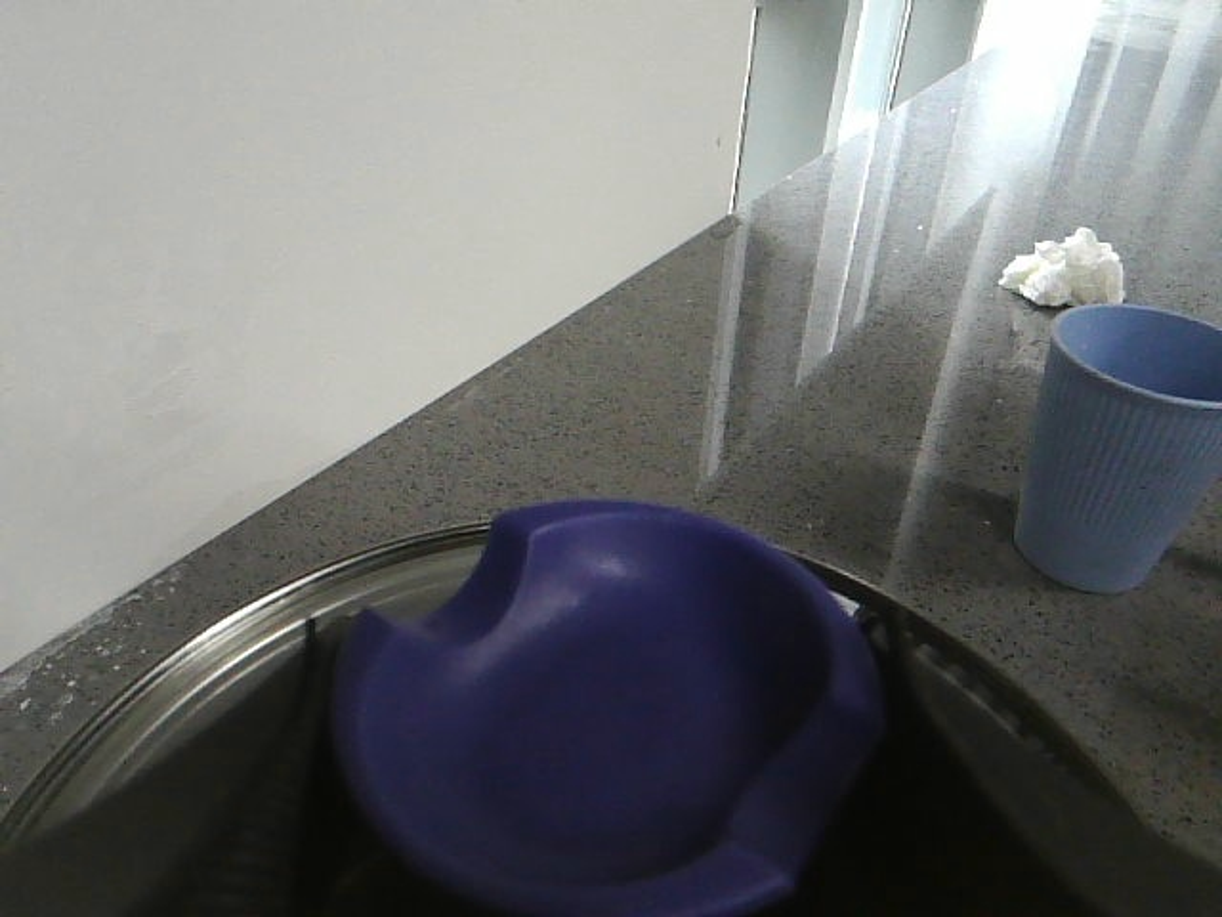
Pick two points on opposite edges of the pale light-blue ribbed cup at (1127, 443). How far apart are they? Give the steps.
True size ≈ 12.1 cm
Edges: (1102, 591), (1151, 309)
Size in pixels = √((1151 - 1102)² + (591 - 309)²) = 286 px
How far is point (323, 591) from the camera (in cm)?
18.4
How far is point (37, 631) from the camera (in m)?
0.340
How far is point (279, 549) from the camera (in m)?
0.396
